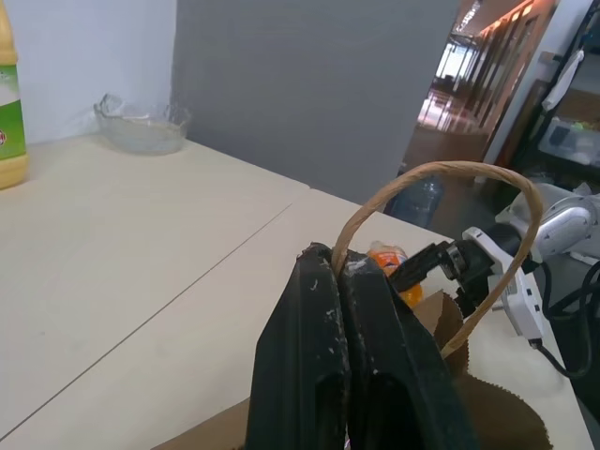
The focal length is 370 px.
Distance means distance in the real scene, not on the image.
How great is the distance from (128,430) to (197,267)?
185mm

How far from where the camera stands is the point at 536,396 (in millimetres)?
343

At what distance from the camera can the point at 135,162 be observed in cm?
59.8

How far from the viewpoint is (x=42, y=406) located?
0.787 ft

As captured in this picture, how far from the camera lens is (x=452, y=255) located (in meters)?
0.32

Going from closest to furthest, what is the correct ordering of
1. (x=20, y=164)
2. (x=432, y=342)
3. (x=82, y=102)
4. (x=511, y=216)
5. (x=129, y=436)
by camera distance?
1. (x=432, y=342)
2. (x=129, y=436)
3. (x=511, y=216)
4. (x=20, y=164)
5. (x=82, y=102)

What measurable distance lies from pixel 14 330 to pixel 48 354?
0.04 meters

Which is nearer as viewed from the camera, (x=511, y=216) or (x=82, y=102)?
(x=511, y=216)

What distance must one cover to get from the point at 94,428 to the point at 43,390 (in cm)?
4.8

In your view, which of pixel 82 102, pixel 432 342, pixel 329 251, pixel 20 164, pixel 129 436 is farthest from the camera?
pixel 82 102

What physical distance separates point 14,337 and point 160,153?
0.43 metres

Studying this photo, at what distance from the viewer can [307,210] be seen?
23.33 inches

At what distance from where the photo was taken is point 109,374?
27.0 cm

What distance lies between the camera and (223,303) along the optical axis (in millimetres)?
365

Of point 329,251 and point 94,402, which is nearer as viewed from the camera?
point 329,251

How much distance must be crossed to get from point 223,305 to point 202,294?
24 millimetres

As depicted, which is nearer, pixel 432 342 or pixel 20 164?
pixel 432 342

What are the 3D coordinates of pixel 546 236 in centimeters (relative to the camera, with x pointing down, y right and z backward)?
(0.7, 22.7, -33.3)

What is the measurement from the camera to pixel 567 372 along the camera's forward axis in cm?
36.0

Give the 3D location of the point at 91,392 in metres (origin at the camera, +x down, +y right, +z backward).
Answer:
(0.115, -0.144, -0.256)

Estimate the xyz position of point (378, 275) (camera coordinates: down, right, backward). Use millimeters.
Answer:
(10, 16, -76)

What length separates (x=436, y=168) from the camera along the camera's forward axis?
0.09 m
